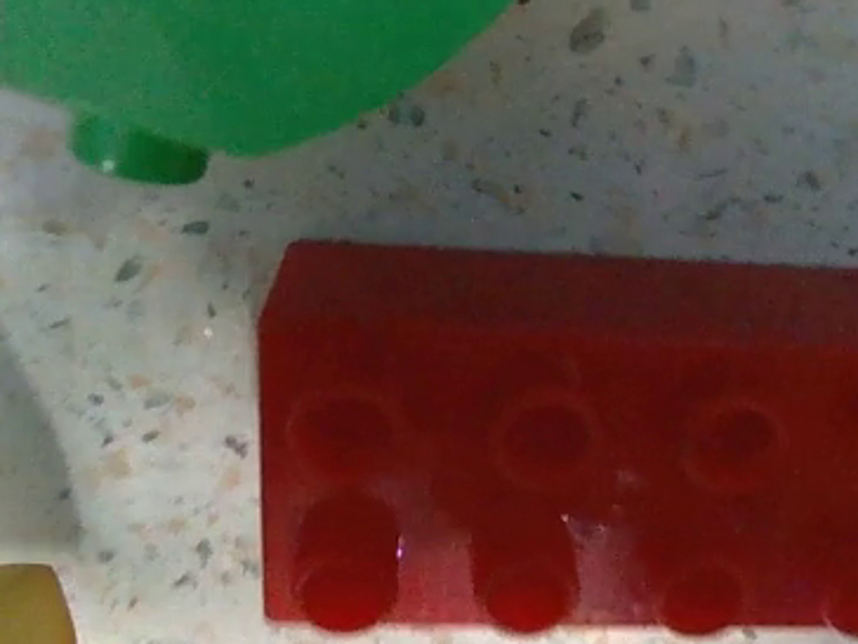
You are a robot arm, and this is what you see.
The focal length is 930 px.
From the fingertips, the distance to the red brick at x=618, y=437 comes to 1 inch.
